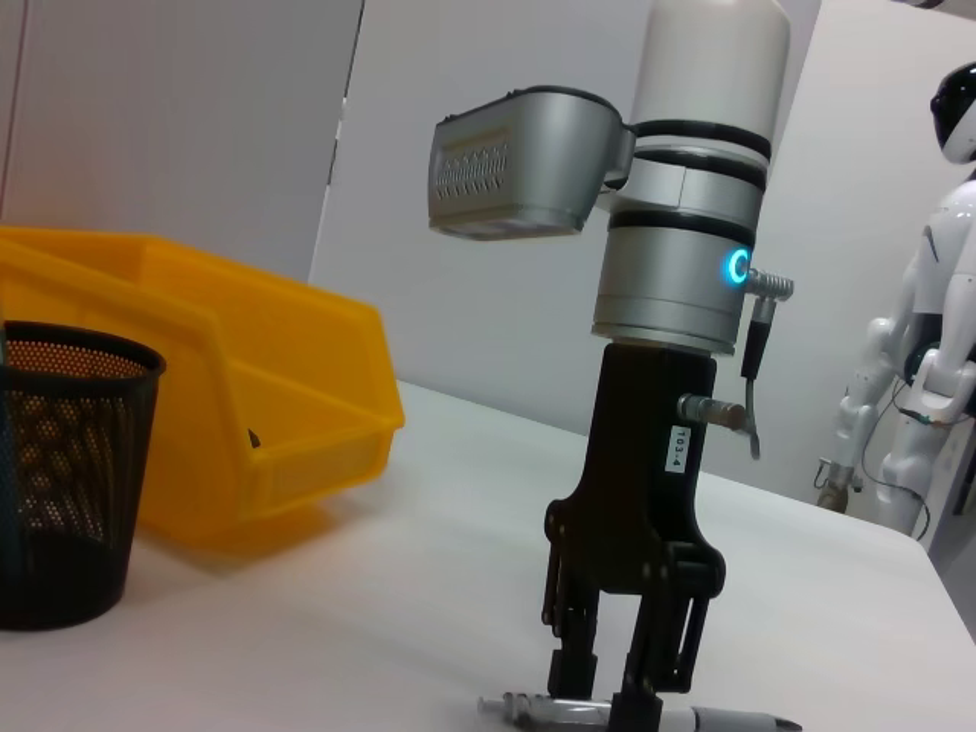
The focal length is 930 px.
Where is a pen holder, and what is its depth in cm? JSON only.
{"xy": [77, 388], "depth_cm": 34.5}
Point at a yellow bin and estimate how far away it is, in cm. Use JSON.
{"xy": [279, 362], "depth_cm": 57.0}
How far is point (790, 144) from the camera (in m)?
2.337
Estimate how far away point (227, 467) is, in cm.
43.2
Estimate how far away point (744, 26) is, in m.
0.332
